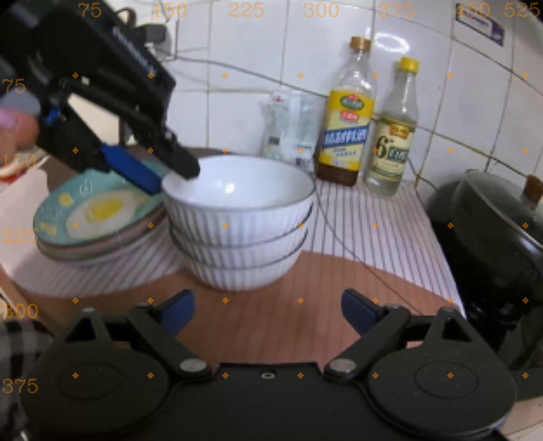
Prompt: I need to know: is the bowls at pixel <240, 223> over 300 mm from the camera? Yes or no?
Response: no

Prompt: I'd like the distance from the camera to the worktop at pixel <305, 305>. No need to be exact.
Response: around 236 mm

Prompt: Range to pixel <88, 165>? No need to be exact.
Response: around 153 mm

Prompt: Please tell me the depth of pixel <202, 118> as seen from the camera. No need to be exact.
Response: around 503 mm

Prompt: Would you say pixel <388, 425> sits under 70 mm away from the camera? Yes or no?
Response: yes

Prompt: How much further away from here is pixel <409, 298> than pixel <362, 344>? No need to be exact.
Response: around 180 mm

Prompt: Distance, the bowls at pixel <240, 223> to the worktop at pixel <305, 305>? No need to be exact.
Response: around 125 mm

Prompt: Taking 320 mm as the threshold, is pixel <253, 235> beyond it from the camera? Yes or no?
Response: no

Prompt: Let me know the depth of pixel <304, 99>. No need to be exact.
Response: around 419 mm

